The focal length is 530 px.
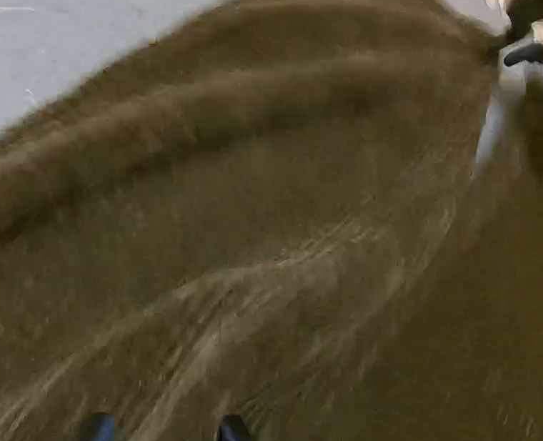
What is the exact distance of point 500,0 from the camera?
80.4cm

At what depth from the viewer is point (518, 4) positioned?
0.456 m

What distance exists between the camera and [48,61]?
0.319 meters

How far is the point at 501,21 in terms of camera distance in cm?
77.4
